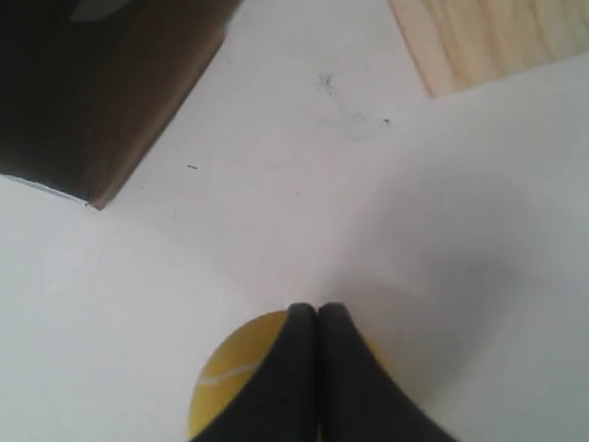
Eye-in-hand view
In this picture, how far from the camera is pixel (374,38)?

21.5 centimeters

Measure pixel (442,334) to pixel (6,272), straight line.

20.7 centimeters

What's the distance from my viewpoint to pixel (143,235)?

23.1 centimeters

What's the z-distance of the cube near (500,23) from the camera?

16.0 centimeters

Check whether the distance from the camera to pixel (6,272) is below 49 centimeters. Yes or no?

yes

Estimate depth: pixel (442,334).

16.8 centimeters

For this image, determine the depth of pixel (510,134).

17.9 centimeters

